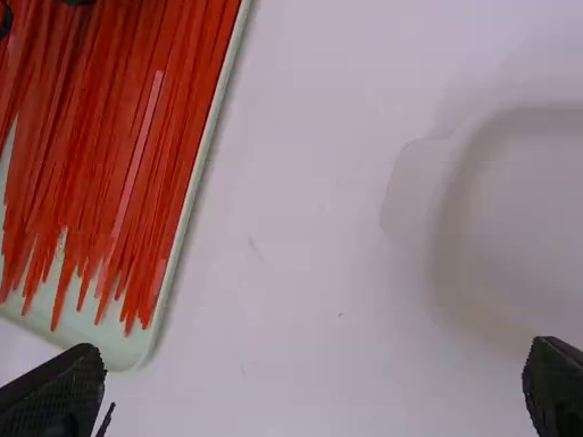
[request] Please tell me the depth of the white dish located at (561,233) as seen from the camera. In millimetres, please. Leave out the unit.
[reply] 241
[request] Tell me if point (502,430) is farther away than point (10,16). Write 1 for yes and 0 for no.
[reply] 0
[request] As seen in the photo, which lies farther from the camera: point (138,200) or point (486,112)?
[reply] point (138,200)
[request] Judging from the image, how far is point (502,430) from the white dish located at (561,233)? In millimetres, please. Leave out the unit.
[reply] 118
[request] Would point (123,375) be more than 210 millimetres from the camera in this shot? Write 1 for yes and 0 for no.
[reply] 1
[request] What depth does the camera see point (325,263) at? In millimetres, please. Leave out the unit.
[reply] 290
